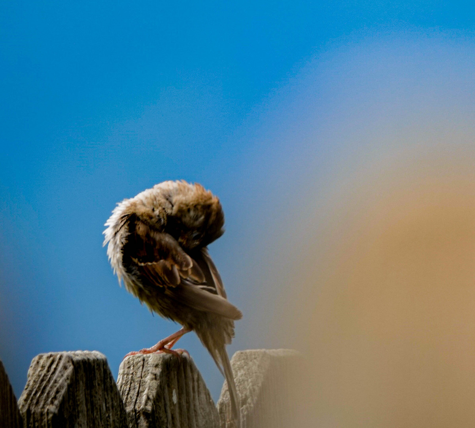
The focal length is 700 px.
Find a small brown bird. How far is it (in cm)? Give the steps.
Pixel: (175, 266)
Endpoints: (145, 192), (238, 426)
Apparent size = sqrt((238 - 145)**2 + (426 - 192)**2) = 252 px
Physical size ~ 12.8 cm
Distance from the camera = focal length * physical size / apparent size = 700 * 12.8 / 252 = 35.6 cm
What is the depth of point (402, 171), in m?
0.416
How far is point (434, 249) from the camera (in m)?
0.389
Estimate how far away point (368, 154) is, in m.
0.427
